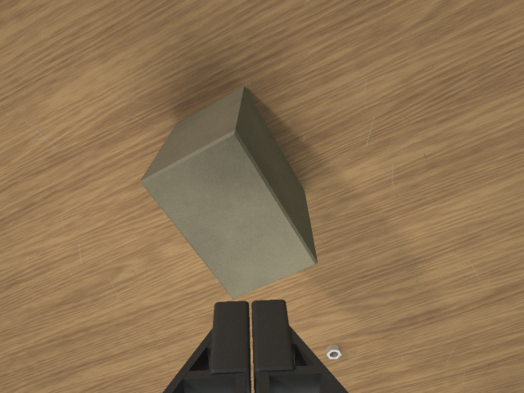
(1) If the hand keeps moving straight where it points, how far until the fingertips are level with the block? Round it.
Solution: about 5 centimeters
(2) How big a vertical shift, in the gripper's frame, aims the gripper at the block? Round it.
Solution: up 1 centimeter
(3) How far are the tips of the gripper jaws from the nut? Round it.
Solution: about 20 centimeters
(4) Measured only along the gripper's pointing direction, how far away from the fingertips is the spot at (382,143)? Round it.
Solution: about 12 centimeters
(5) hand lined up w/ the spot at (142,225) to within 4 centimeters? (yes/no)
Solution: no
